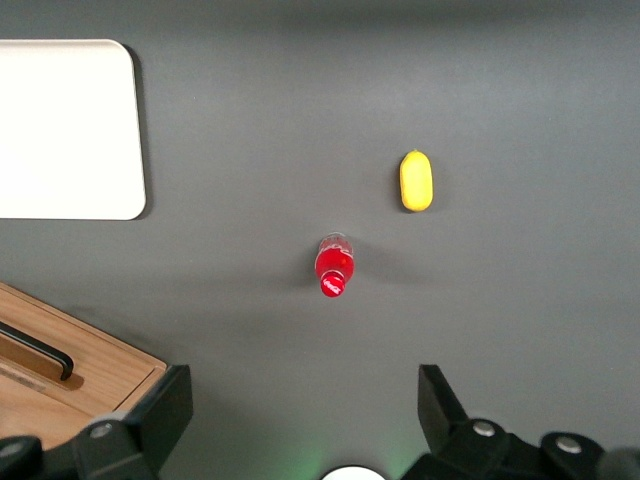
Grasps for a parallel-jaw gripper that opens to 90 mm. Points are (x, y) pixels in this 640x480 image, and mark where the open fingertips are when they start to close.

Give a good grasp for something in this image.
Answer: [[392, 181], [434, 179]]

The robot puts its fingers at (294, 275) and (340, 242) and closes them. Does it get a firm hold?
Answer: No

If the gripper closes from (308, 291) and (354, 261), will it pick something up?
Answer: Yes

